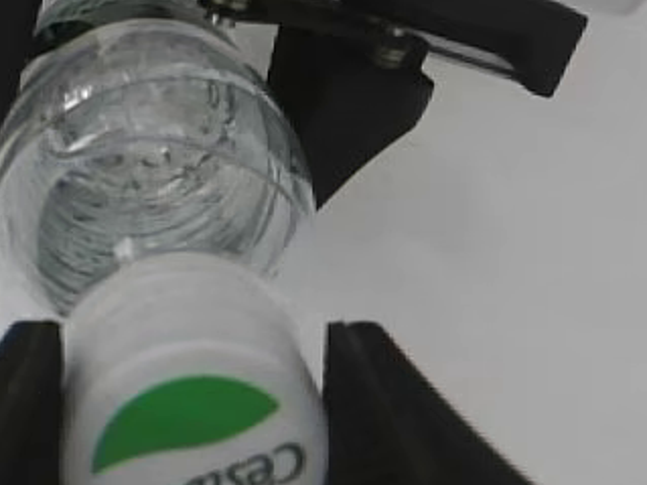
Relative to the camera, point (451, 343) sits at a depth of 13 in.
Relative to the camera, point (337, 425) sits at a depth of 4 in.
Relative to the camera, point (171, 386) sits at a depth of 4 in.
Relative to the camera, point (211, 423) sits at a depth of 4 in.
